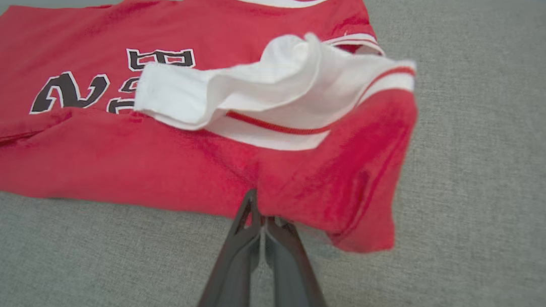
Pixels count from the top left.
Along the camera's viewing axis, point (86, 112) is 6.2 inches out.
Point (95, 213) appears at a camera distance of 5.7 inches.
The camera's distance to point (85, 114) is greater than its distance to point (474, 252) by 1.0 inches.
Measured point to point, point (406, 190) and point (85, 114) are 8.0 inches apart.
